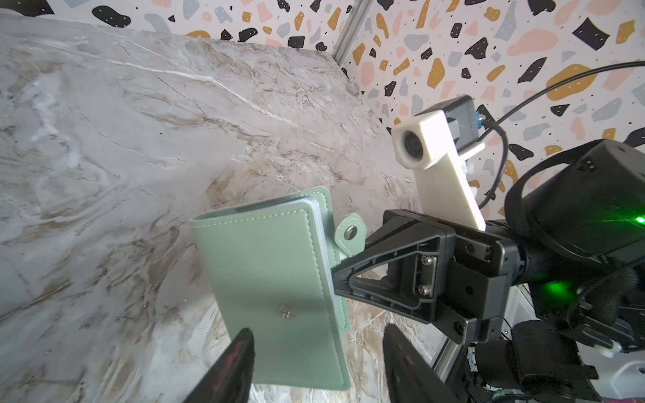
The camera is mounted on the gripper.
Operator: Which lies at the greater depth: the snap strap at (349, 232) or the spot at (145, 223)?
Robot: The spot at (145, 223) is deeper.
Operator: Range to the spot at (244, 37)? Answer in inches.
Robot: 21.0 inches.
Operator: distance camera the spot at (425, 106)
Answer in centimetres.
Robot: Close to 62.4 centimetres.
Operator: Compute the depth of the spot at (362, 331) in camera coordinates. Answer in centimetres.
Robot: Depth: 32.9 centimetres.
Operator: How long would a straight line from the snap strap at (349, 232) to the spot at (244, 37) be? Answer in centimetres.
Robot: Roughly 58.8 centimetres in a straight line.
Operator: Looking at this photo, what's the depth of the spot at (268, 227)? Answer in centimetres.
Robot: I'd say 12.2 centimetres.
